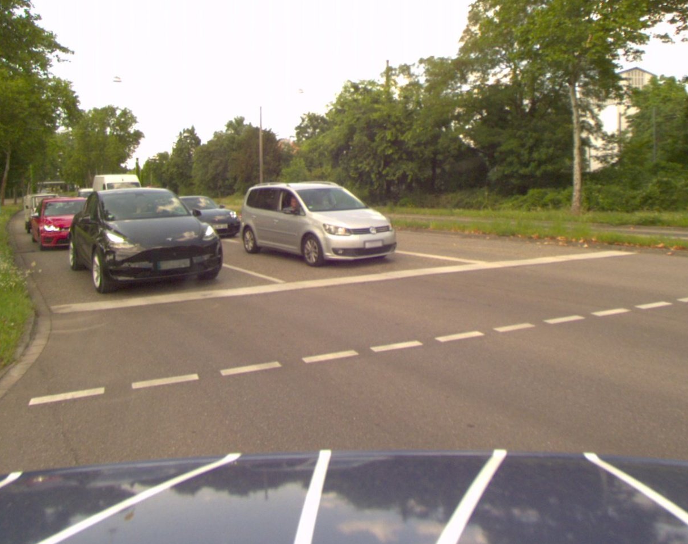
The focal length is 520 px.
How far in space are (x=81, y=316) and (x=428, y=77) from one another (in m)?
24.3

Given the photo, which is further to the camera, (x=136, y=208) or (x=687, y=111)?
(x=687, y=111)

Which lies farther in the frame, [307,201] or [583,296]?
[307,201]

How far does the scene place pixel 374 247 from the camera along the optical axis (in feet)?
31.5

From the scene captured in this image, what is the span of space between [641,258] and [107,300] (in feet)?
32.9

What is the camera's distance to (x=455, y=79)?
26832 millimetres

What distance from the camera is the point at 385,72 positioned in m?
33.9

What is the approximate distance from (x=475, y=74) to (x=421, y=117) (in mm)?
5157

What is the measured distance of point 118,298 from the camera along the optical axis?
819 centimetres

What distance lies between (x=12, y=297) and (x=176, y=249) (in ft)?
7.31

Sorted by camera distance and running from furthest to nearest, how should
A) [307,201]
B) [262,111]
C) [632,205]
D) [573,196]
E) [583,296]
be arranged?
[262,111] → [573,196] → [632,205] → [307,201] → [583,296]

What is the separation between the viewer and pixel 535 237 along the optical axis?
1289cm

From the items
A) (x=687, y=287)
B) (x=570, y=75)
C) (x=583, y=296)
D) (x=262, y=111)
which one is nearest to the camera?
(x=583, y=296)

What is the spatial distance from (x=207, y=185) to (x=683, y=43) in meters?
65.2

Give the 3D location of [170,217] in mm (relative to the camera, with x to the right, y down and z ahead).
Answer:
(-3442, -1084, 10020)

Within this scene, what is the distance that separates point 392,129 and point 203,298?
83.4 ft

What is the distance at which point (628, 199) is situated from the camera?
80.0ft

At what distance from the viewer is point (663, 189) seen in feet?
77.9

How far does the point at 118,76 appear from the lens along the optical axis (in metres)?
27.8

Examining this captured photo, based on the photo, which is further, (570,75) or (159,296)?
(570,75)

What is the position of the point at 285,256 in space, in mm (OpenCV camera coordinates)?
(-1231, -344, 10653)

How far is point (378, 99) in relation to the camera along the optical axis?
3251 centimetres

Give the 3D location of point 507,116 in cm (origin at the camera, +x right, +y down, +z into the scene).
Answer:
(992, -957, 3085)
